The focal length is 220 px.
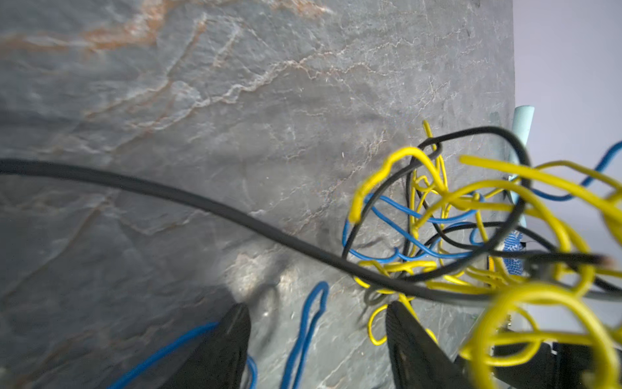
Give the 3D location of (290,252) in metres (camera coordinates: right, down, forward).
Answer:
(-0.011, 0.029, 0.119)

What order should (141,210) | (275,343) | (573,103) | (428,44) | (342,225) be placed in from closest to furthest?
(141,210) → (275,343) → (342,225) → (428,44) → (573,103)

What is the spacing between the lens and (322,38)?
0.425ft

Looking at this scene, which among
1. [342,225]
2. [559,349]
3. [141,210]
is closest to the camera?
[141,210]

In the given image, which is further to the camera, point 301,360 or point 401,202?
point 401,202

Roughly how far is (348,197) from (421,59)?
0.151m

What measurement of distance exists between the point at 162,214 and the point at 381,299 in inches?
6.02

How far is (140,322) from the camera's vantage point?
0.266 ft

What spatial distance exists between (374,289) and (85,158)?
0.168m

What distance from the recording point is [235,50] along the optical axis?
99 mm

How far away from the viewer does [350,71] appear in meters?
0.145

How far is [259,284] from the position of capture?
0.109 meters

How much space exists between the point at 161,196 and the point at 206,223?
1.9 cm

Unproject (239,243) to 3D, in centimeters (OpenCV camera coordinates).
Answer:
(-3.3, 2.1, 10.2)

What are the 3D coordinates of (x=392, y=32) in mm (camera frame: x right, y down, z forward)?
(65, -120, 173)

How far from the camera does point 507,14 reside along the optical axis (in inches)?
15.38

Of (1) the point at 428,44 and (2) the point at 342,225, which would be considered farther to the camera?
(1) the point at 428,44

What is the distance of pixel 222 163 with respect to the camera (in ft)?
0.319

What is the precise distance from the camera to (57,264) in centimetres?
6.9

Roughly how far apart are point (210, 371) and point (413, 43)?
9.63 inches

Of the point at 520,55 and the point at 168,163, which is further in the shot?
the point at 520,55

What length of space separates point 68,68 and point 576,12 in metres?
0.715

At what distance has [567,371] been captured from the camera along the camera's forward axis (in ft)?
0.772
